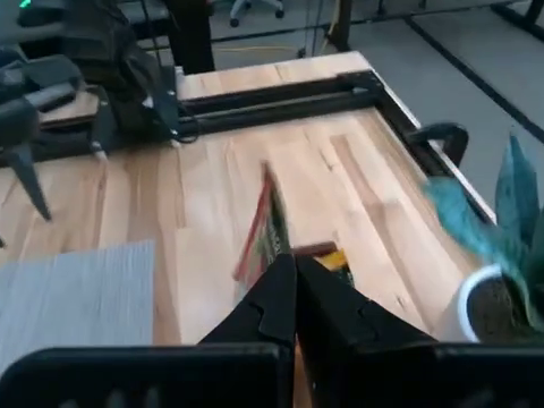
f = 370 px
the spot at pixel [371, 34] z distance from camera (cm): 272.9
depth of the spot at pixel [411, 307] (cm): 34.7
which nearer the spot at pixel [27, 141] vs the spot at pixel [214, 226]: spot at pixel [27, 141]
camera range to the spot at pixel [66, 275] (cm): 38.0
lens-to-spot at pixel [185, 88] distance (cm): 62.6
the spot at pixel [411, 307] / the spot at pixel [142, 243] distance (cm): 28.9
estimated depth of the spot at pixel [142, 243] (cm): 40.7
